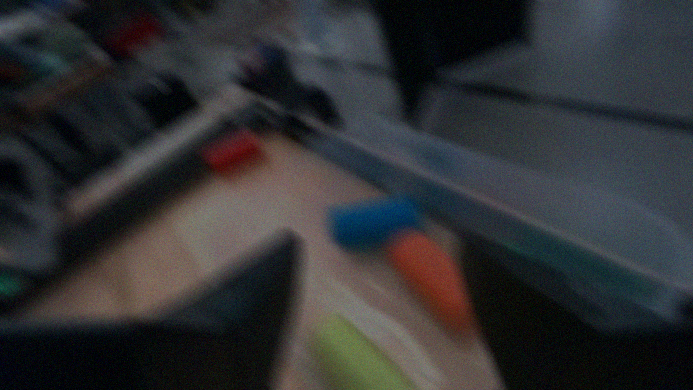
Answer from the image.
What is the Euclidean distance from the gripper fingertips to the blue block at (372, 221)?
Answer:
about 138 millimeters
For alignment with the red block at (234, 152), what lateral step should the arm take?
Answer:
left by 138 millimeters
